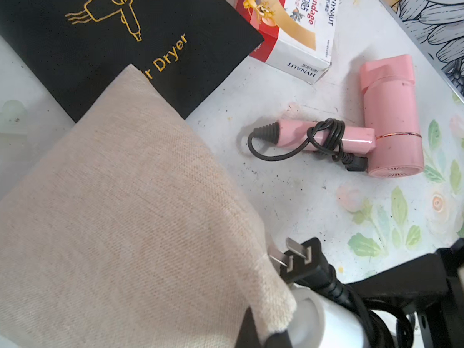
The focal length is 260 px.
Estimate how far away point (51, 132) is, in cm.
25.1
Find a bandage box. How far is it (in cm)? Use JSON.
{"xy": [287, 7], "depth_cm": 32.6}
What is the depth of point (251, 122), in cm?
32.6
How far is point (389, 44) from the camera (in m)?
0.44
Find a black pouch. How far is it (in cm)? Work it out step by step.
Location: (87, 14)
Endpoints: (2, 36), (261, 36)
Apparent size = 261 - 2 = 259 px
Physical size ≈ 25.4 cm
Depth = focal length · physical size / apparent size = 260 · 25.4 / 259 = 25.5 cm
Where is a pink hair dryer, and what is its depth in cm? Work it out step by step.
Location: (389, 139)
Endpoints: (251, 133), (417, 114)
Apparent size = √((417 - 251)² + (133 - 114)²) = 167 px
Physical size ≈ 21.4 cm
Depth = focal length · physical size / apparent size = 260 · 21.4 / 167 = 33.3 cm
